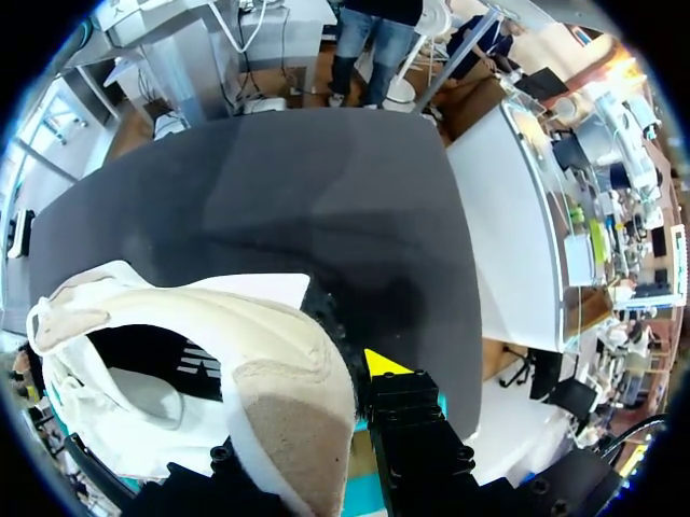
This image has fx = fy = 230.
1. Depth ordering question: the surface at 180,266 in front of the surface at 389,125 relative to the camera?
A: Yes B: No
A
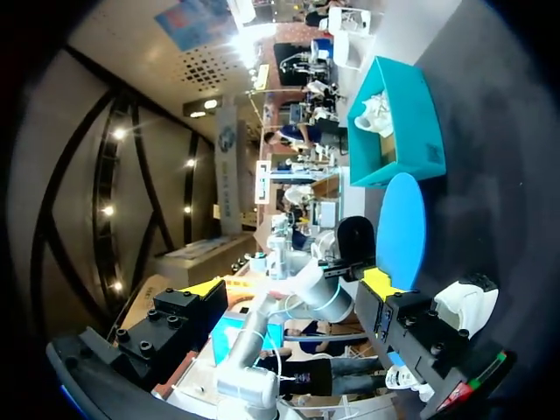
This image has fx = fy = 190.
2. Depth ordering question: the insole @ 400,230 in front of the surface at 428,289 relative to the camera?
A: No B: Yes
B
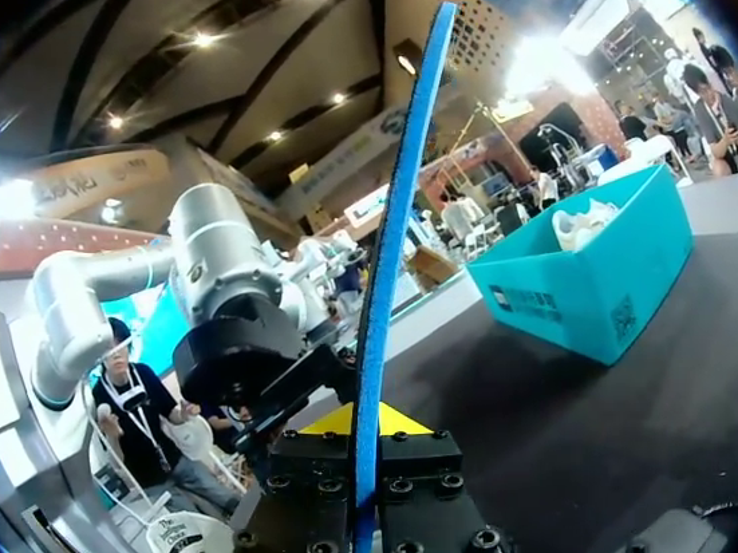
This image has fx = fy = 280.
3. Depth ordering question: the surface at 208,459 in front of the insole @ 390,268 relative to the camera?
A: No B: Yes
A
